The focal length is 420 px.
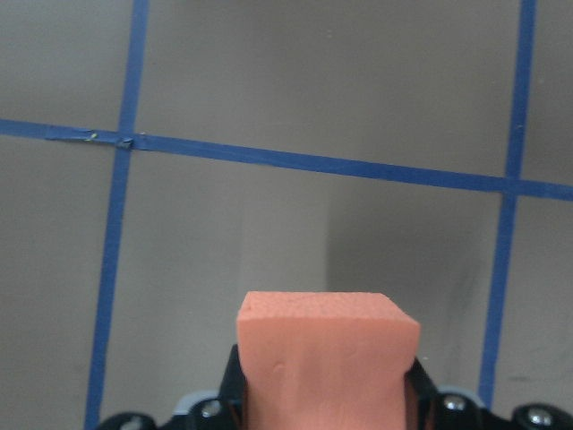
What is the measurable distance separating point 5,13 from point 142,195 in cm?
14.7

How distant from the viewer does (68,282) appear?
26.4cm

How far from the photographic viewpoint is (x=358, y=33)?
26.1 cm

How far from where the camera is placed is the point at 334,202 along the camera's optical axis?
0.858ft

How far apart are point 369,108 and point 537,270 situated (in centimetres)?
14.6

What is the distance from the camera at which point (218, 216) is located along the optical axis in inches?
10.33

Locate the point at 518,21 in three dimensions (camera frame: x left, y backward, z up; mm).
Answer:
(-145, -260, 122)

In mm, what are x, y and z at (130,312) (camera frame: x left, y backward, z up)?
(100, -263, -61)

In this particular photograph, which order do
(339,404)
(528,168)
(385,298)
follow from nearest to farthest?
(339,404) → (385,298) → (528,168)

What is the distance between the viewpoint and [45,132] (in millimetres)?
264

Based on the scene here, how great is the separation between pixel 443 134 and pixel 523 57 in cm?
7.0

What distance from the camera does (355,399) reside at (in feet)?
0.40

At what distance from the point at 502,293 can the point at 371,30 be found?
185 millimetres

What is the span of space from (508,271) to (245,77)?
205 millimetres

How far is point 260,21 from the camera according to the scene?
0.860 ft

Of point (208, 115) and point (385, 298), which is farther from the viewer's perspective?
point (208, 115)

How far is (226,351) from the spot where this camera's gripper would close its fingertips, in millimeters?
117

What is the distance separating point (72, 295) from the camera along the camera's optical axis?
0.865 ft

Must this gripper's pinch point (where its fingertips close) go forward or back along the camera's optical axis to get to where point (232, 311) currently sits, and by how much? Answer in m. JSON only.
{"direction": "forward", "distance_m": 0.102}

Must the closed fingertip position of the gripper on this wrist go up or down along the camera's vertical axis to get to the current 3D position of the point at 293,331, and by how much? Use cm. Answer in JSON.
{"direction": "up", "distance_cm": 2.3}

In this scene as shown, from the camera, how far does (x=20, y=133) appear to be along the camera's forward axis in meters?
0.26

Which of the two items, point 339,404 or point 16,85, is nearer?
point 339,404

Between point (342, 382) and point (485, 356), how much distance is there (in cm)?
17.9

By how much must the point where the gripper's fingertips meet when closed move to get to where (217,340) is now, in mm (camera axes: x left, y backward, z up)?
(57, -102, -21)

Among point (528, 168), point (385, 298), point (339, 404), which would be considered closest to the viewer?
point (339, 404)

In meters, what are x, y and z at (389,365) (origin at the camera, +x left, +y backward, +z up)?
(-0.031, -0.124, -0.044)
